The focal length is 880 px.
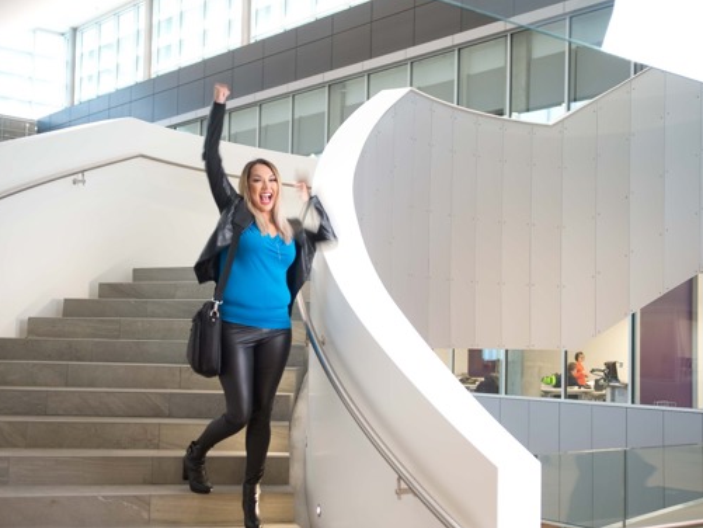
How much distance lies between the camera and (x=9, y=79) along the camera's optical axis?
97.4ft

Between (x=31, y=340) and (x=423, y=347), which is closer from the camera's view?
(x=423, y=347)

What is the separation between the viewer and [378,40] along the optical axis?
16.8m

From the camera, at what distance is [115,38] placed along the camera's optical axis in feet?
89.8

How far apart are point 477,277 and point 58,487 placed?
19.6 ft

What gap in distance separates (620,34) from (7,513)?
332 centimetres

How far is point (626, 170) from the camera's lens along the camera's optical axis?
9.67m

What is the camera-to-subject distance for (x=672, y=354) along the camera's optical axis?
527 inches

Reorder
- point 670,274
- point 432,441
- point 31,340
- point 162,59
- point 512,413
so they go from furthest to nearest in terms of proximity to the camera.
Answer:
point 162,59
point 512,413
point 670,274
point 31,340
point 432,441

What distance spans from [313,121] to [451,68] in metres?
3.77

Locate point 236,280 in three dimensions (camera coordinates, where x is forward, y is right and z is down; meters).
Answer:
(3.79, -0.50, 0.07)

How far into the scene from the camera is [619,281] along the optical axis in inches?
379

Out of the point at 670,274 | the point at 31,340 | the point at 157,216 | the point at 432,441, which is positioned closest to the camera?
the point at 432,441

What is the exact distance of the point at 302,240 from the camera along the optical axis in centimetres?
400

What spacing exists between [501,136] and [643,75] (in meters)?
1.73

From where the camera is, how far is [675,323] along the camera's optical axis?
13484mm

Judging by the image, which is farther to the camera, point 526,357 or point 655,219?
point 526,357

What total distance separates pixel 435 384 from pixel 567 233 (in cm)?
689

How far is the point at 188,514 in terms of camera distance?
4.02 m

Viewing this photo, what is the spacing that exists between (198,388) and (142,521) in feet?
4.19

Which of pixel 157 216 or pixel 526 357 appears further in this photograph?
pixel 526 357

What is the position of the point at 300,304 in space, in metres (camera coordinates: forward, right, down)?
(4.34, -0.25, 0.20)

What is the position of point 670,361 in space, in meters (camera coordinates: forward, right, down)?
(13.37, 4.78, 1.46)
